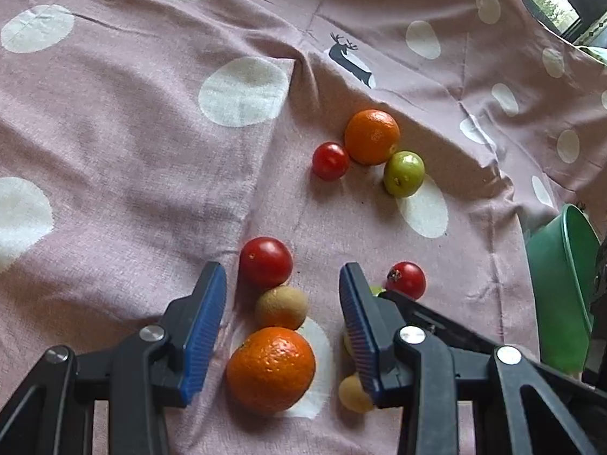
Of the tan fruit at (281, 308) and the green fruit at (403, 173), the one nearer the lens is the tan fruit.
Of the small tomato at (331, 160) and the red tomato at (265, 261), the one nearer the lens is the red tomato.
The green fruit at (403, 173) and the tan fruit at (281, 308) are 15 centimetres apart.
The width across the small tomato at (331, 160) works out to 3 centimetres.
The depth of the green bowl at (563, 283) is 21 centimetres.
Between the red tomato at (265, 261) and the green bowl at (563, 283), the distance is 26 centimetres.
